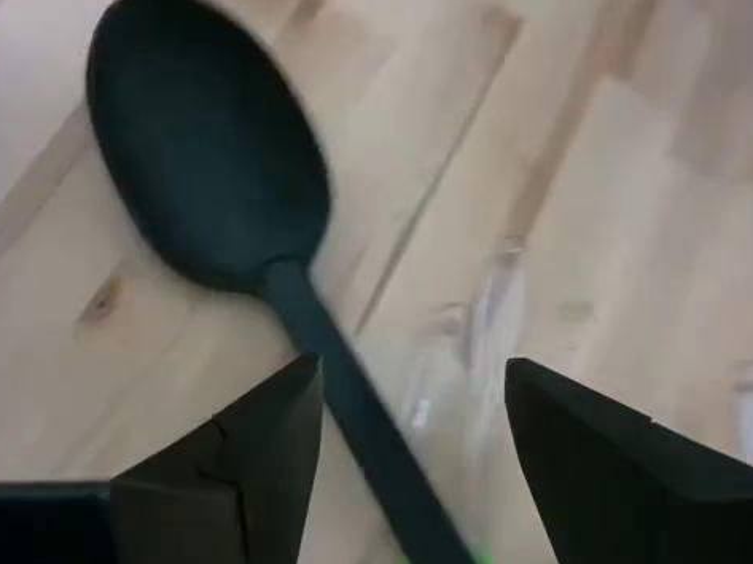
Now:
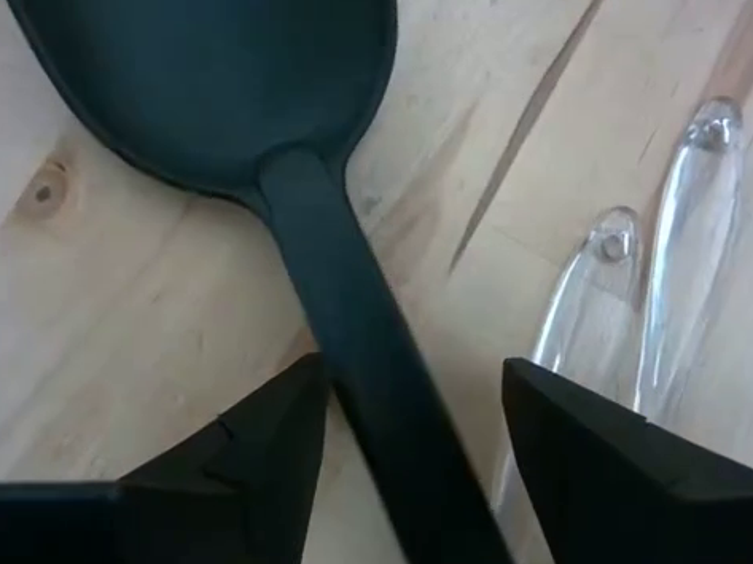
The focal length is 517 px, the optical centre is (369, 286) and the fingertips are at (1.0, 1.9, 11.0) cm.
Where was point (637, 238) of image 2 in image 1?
[464, 320]
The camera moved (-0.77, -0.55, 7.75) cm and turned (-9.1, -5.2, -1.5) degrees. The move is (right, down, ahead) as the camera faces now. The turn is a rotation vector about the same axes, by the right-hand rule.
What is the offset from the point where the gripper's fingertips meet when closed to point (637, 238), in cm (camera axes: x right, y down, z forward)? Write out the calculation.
Match in image 1: (464, 320)
Lens distortion: small
Without the rotation = (464, 320) rotated by (9.1, 5.2, 1.5) degrees = (514, 241)
Parallax in x = 514 - 637 = -123 px
Pixels from centre = 514 - 369 = 145 px
Depth = (focal length · move right - pixels from centre · move ahead) / parallax = (517 · (-0.77) - 145 · 7.75) / (-123) = (-398.09 - 1123.75) / (-123) = -1521.84 / (-123) = 12.4 cm
Right of the camera = (x - centre x) · depth / focal length = (637 - 369) · 12.4 / 517 = 6.4 cm
Down from the camera = (y - centre y) · depth / focal length = (238 - 286) · 12.4 / 517 = -1.2 cm
From the fingertips = (right, down, depth) - fingertips = (6.4, -1.2, 12.4) - (1.0, 1.9, 11.0) = (5.4, -3.1, 1.4) cm
Between the fingers? no
